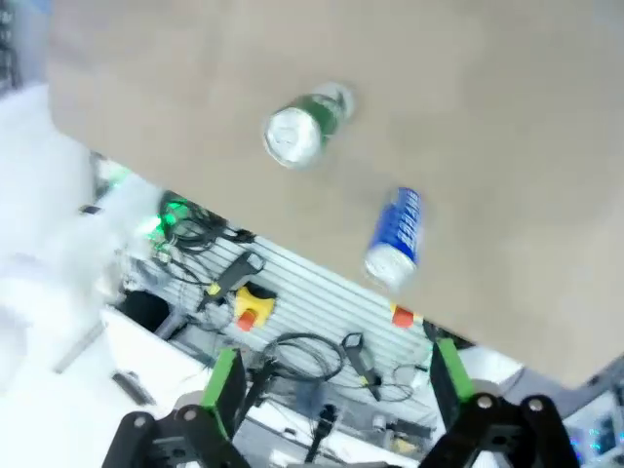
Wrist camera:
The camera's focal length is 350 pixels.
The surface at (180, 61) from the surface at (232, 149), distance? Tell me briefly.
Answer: About 14 centimetres.
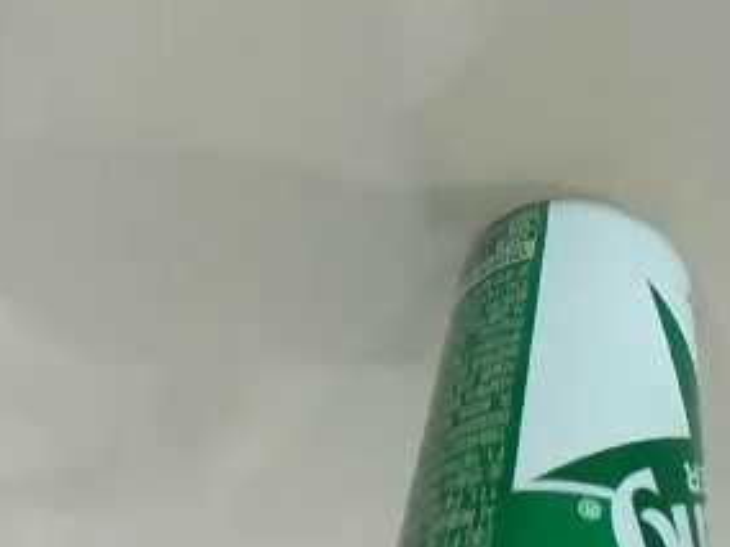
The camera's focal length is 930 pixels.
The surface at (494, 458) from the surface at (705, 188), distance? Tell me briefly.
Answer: About 8 centimetres.
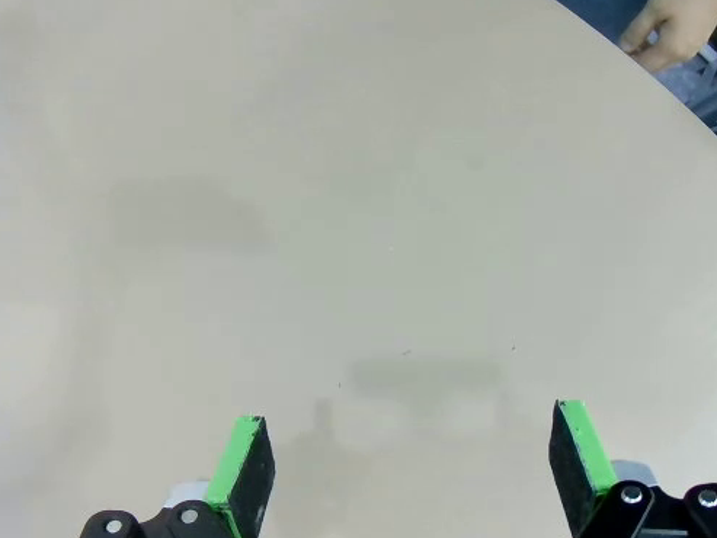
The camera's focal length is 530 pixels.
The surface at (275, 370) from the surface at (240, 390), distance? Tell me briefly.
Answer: About 2 centimetres.
